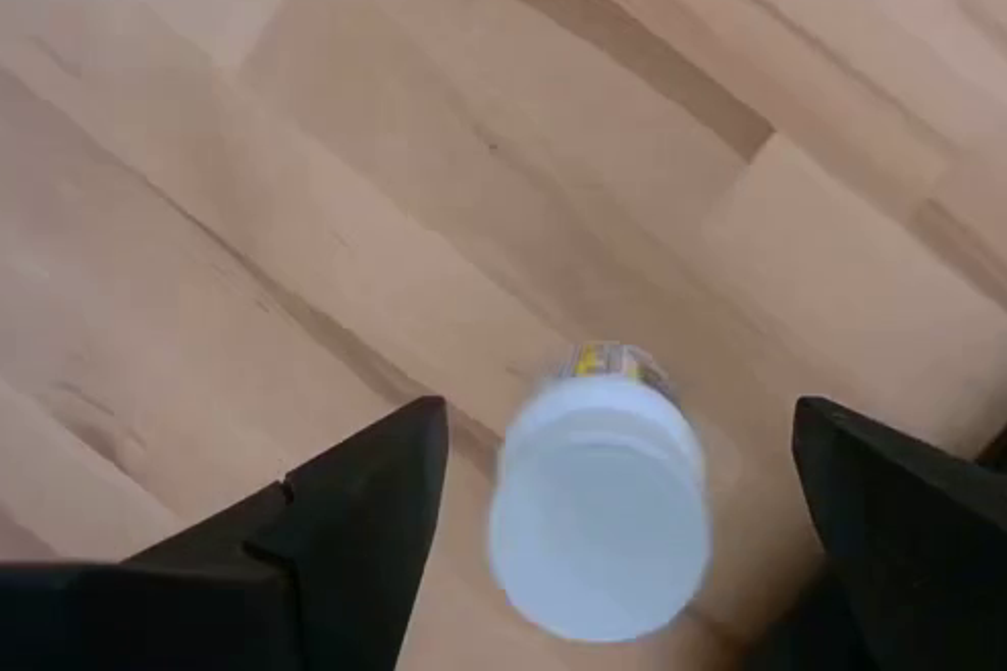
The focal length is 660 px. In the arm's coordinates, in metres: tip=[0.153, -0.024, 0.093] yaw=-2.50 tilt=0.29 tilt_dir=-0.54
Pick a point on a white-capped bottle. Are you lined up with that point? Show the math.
White-capped bottle: pixel (596, 514)
Going straight down, the gripper lands at: (635, 361)
Gap right in the image ≈ -0.008 m
Gap up in the image ≈ -0.025 m
Image right, in the arm's axes = (cos(yaw), sin(yaw)) = (cos(-2.50), sin(-2.50)) = (-0.801, -0.598)
Image up, in the arm's axes = (-sin(yaw), cos(yaw)) = (0.598, -0.801)
Move = gap right · image right + gap up · image up = -0.008 · (-0.801, -0.598) + (-0.025) · (0.598, -0.801) = (-0.009, 0.025) m
Target = tip + move = (0.153, -0.024) + (-0.009, 0.025) = (0.144, 0.001) m
Length of the move = √((-0.009)² + 0.025²) = 0.027 m
Lined up (within 0.02 m)? 0.027 ≥ 0.02, so no
